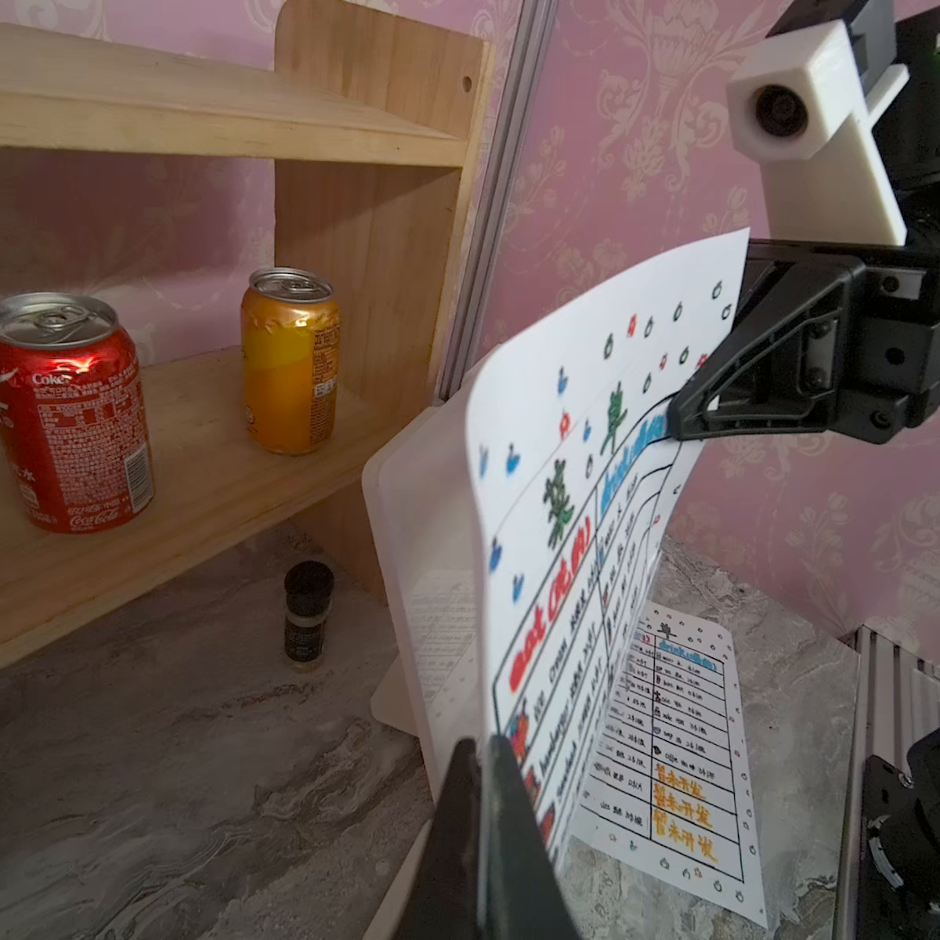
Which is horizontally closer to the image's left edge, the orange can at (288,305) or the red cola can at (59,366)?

the red cola can

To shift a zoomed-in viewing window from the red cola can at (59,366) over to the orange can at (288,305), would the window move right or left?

right

